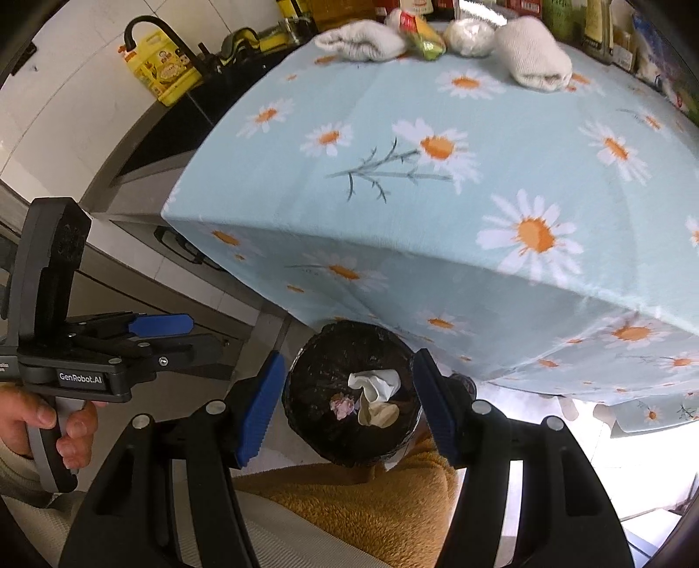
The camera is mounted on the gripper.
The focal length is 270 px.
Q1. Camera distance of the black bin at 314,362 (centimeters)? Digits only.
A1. 48.7

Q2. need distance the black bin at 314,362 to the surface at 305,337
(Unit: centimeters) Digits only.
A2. 56.3

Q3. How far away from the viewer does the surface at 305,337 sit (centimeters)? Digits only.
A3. 103.8

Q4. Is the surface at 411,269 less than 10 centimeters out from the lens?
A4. No

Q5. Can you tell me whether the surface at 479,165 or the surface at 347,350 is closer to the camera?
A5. surface at 479,165

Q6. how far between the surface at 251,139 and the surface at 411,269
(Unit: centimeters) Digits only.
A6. 18.0

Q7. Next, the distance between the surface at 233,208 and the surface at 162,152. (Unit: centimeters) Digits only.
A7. 55.6

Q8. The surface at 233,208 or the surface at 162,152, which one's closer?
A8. surface at 233,208

